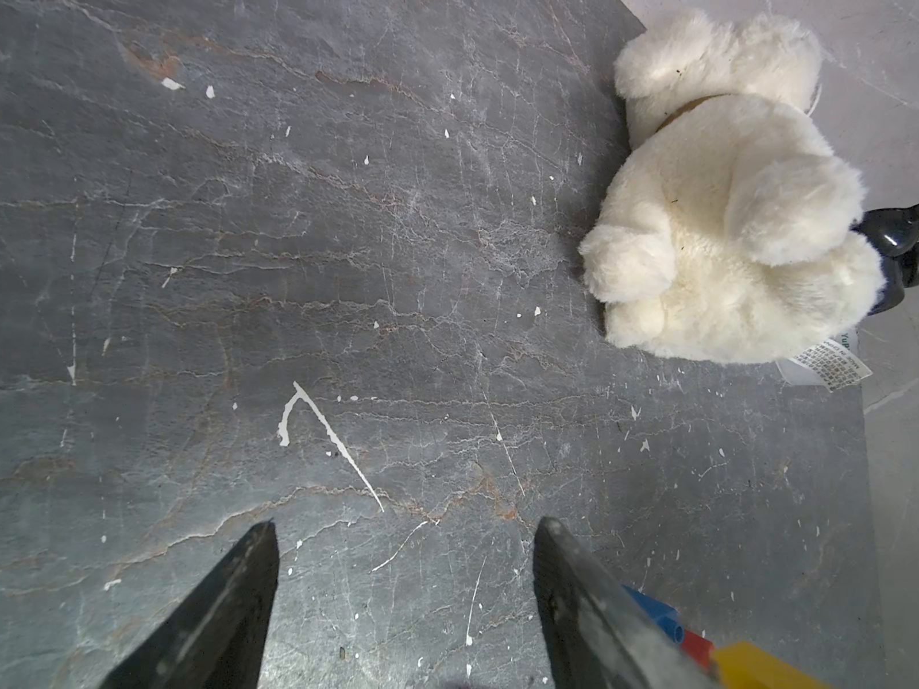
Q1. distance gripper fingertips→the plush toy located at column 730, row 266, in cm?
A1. The fingertips are 24.9 cm from the plush toy located at column 730, row 266.

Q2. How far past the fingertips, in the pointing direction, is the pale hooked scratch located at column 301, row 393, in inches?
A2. The pale hooked scratch located at column 301, row 393: 3.1 in.

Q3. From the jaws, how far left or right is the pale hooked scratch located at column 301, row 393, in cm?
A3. Should be 4.6 cm to the left.

